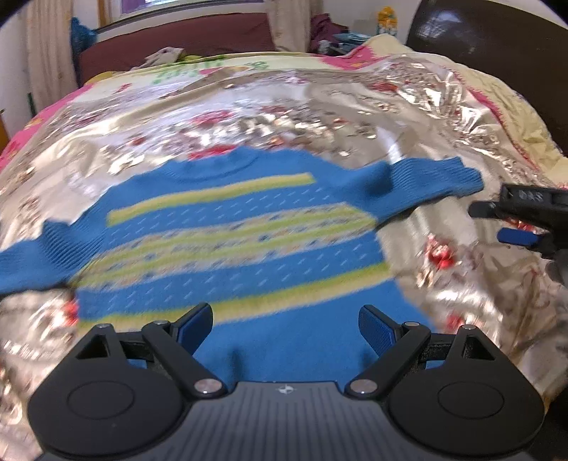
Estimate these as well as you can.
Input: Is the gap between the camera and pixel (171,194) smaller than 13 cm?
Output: Nope.
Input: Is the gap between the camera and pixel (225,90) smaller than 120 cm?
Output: Yep.
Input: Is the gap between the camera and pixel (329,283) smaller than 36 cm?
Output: Yep.
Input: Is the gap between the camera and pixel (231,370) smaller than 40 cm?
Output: Yep.
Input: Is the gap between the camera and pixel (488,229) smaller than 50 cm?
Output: Yep.
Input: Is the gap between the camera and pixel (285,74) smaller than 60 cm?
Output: Nope.
